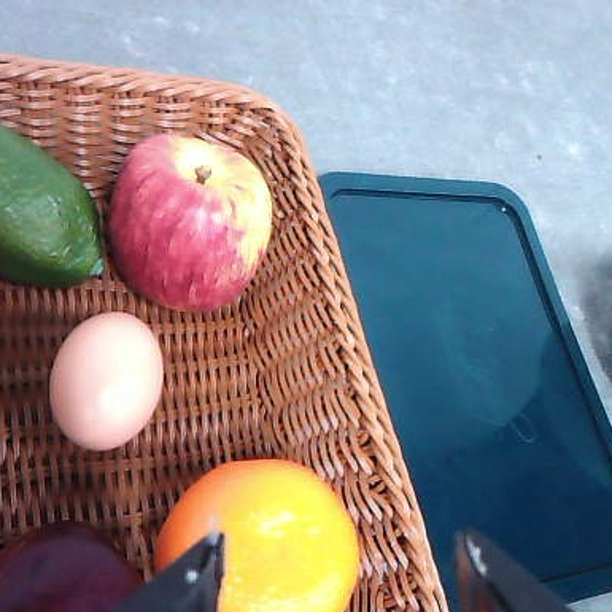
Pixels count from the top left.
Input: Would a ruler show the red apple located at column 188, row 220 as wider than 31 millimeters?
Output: Yes
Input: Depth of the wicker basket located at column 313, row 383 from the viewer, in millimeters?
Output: 335 millimeters
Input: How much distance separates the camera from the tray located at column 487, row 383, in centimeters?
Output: 43.0 centimeters
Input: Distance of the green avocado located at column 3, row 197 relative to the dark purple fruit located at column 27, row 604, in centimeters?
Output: 16.1 centimeters
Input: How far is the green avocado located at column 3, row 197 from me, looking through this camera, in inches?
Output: 11.4 inches
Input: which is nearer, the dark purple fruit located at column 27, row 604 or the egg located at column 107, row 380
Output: The dark purple fruit
